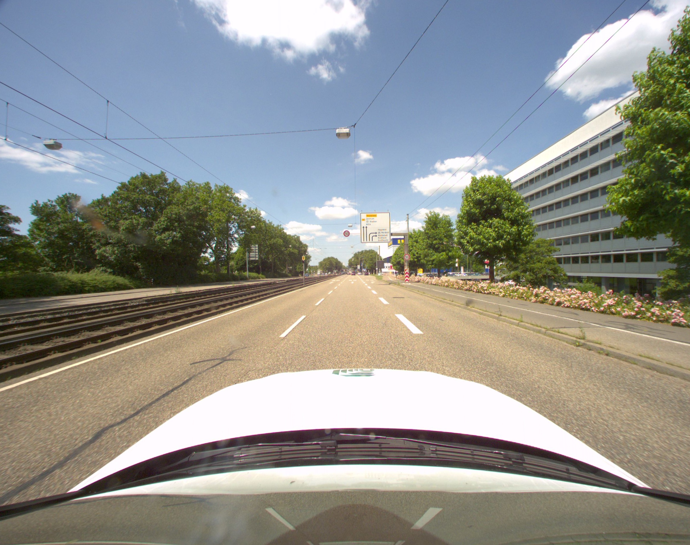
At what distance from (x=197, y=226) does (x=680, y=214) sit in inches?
1551

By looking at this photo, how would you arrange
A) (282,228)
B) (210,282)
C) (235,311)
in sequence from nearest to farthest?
(235,311) → (210,282) → (282,228)

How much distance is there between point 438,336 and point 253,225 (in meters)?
46.4

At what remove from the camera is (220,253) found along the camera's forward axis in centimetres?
4413

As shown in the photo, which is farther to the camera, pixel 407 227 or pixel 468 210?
pixel 407 227

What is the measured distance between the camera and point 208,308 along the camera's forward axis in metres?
12.6

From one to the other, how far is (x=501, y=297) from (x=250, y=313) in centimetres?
1245

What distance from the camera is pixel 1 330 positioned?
25.9ft

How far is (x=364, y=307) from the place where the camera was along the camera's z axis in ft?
37.5

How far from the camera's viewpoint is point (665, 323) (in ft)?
21.6

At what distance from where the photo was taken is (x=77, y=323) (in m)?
8.67

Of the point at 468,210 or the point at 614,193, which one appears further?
the point at 468,210

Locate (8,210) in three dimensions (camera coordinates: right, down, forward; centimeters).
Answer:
(-2370, -418, 1795)

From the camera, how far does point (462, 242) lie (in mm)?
17322

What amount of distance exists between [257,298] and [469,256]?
15.3 m

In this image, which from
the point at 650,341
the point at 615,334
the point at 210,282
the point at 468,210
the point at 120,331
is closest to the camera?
the point at 650,341

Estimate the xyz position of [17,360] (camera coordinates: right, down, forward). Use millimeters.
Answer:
(-6129, 1623, 4755)

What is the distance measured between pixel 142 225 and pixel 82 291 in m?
8.01

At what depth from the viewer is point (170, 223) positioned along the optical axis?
29.3 metres

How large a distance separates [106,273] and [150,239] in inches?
206

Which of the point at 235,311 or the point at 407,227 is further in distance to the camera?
the point at 407,227

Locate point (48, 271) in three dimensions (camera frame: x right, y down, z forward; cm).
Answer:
(-2975, 4, 2552)

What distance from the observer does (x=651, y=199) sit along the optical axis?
683cm
